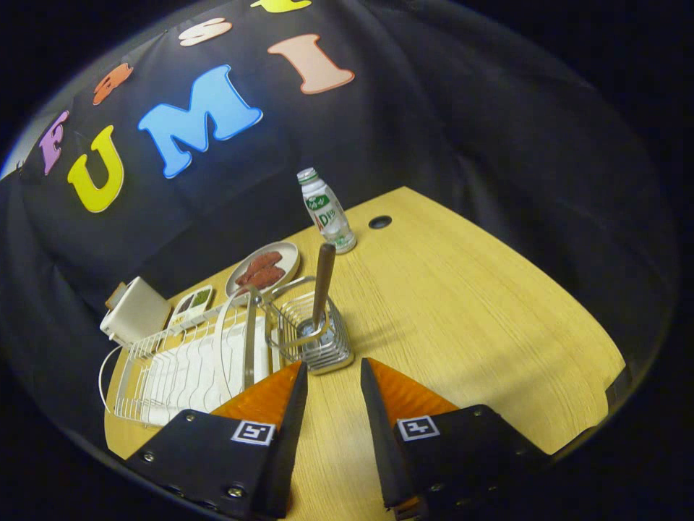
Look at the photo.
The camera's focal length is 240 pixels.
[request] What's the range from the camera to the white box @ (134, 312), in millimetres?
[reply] 417 mm
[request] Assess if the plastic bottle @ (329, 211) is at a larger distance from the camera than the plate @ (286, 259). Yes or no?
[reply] no
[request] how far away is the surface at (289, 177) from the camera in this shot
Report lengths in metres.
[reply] 0.617 m
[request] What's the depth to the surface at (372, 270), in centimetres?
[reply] 40.1 cm
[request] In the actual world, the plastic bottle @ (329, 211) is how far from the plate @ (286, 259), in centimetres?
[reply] 19.7 cm
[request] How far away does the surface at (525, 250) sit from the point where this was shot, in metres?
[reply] 0.571 m
